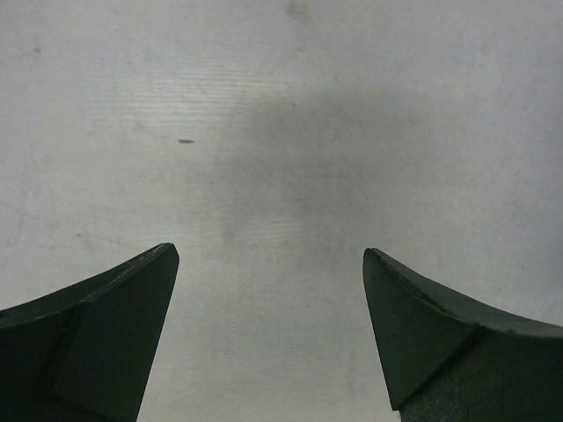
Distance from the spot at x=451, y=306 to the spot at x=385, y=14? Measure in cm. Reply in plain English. Close to 24.7 cm.
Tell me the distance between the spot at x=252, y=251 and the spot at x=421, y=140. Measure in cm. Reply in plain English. roughly 17.2 cm
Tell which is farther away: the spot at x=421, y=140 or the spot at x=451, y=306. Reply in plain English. The spot at x=421, y=140, I'd say.
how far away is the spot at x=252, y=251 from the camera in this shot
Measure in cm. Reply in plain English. The depth is 30.6 cm.
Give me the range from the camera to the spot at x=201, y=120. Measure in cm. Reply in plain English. The spot at x=201, y=120 sits about 27.2 cm away.
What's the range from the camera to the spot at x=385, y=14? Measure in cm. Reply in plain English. 25.7 cm or so.
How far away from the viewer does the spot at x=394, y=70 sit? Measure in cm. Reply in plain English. The spot at x=394, y=70 sits about 26.7 cm away.
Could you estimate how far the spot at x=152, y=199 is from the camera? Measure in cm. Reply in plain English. It's 28.8 cm away.
